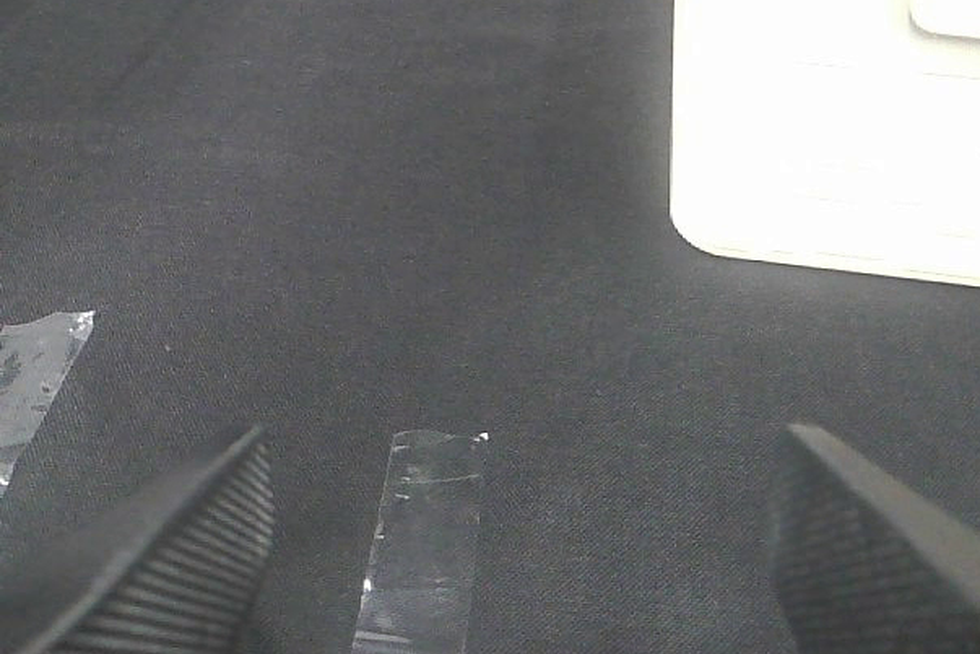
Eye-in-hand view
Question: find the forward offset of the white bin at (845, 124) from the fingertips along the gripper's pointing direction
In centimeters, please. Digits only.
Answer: 25.8

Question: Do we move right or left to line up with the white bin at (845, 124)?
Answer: right

